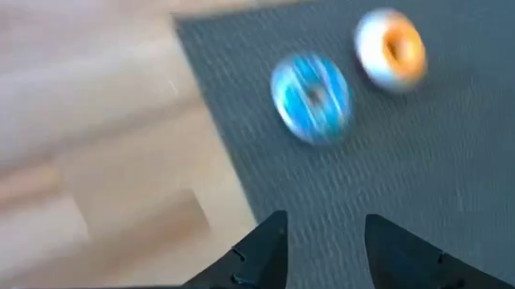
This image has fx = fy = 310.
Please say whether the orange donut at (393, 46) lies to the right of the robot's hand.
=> yep
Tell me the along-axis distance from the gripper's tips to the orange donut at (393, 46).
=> 14.5 centimetres
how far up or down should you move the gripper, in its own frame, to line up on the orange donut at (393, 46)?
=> up: 6.6 centimetres
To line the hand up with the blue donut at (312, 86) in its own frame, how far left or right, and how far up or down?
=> left: 0.5 centimetres and up: 4.0 centimetres
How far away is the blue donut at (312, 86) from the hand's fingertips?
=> 11.4 centimetres
